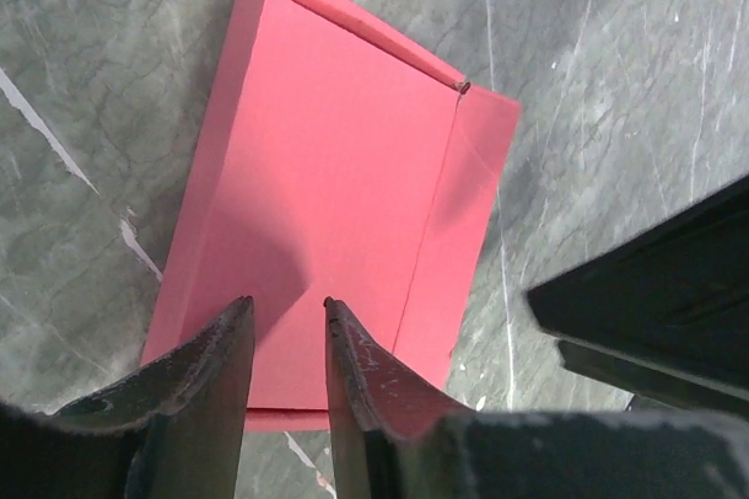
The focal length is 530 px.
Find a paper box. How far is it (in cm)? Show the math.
Position in the image: (354, 140)
Endpoints: (275, 429), (385, 24)
Size in pixels = √((385 - 275)² + (429 - 24)²) = 420 px
True size ≈ 12.8 cm
Depth = focal length × true size / size in pixels = 530 × 12.8 / 420 = 16.2 cm
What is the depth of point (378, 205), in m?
0.173
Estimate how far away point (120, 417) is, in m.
0.070
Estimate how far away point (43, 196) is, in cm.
14.0
